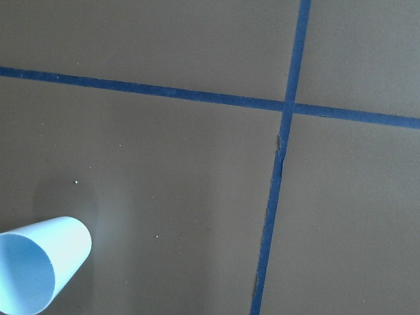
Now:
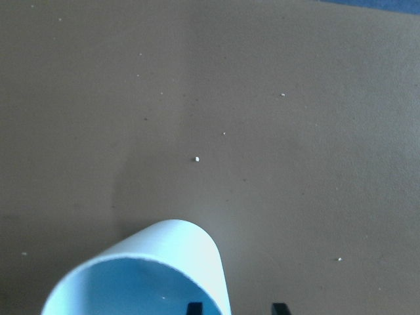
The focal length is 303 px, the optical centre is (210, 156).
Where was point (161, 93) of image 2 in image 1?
[55, 145]
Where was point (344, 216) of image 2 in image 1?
[158, 212]
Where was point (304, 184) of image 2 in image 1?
[135, 194]
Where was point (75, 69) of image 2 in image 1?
[7, 133]
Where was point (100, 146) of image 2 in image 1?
[23, 175]
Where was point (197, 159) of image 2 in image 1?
[76, 182]
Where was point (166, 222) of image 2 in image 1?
[59, 218]
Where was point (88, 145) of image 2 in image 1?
[17, 175]
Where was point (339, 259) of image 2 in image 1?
[157, 236]
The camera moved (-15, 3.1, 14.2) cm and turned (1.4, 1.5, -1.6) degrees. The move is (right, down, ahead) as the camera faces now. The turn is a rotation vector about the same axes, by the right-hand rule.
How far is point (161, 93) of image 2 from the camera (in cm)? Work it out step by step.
Same point in image 1: (55, 145)
Lens distortion: small
Corrected for the turn = (55, 145) rotated by (-1.4, -1.5, 1.6) degrees = (45, 148)
Shift in x = 45 - 161 = -116 px
Pixels from centre = 45 - 210 = -165 px
Depth = (focal length × move right - pixels from centre × move ahead) / shift = (303 × (-15) - (-165) × 14.2) / (-116) = (-4545 - (-2343)) / (-116) = -2202 / (-116) = 19.0 cm
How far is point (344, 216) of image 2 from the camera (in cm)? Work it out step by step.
Same point in image 1: (158, 212)
Lens distortion: small
Corrected for the turn = (158, 212) rotated by (-1.4, -1.5, 1.6) degrees = (148, 218)
Shift in x = 148 - 344 = -196 px
Pixels from centre = 148 - 210 = -62 px
Depth = (focal length × move right - pixels from centre × move ahead) / shift = (303 × (-15) - (-62) × 14.2) / (-196) = (-4545 - (-880.4)) / (-196) = -3664.6 / (-196) = 18.7 cm
